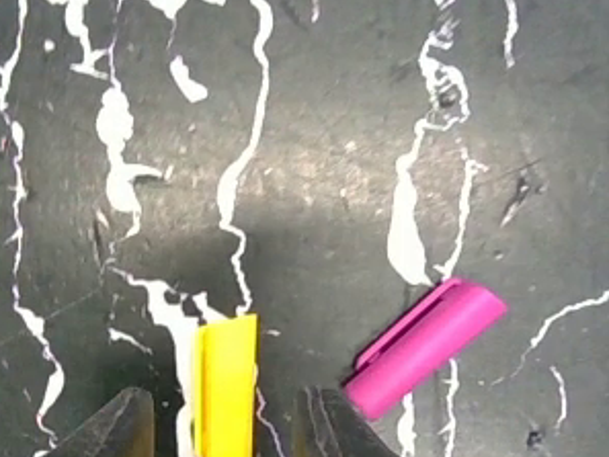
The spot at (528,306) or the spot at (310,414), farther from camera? the spot at (528,306)
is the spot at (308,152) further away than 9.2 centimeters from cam yes
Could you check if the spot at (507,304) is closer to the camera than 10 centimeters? no
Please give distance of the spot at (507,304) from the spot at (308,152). 6.1 centimeters
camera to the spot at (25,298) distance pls 18.9 centimeters
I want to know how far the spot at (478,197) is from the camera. 20.0 centimeters
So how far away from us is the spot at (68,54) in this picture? 19.2 centimeters
